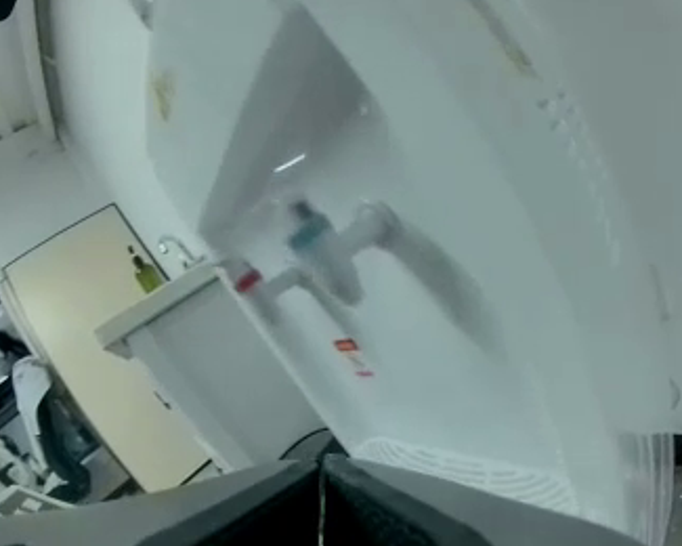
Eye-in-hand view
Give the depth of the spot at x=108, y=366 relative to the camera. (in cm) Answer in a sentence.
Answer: The camera is separated from the spot at x=108, y=366 by 152.1 centimeters.
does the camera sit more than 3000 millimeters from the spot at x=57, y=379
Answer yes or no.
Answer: No.
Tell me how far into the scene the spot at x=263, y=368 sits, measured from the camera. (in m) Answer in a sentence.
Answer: The spot at x=263, y=368 sits 0.780 meters from the camera.
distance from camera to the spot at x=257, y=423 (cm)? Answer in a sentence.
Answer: The camera sees the spot at x=257, y=423 at a depth of 72.3 centimeters.
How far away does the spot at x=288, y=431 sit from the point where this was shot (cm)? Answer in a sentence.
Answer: From the viewpoint of this photo, the spot at x=288, y=431 is 76.7 centimeters away.
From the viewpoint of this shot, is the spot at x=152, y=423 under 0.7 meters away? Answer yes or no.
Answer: No.
